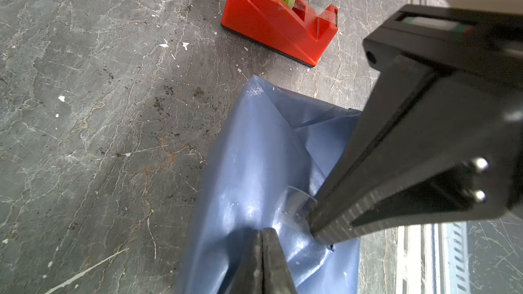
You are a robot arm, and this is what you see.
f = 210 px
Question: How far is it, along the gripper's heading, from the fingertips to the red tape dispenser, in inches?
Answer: Approx. 9.1 inches

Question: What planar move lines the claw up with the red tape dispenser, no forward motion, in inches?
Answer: Right: 0.3 inches, up: 3.5 inches

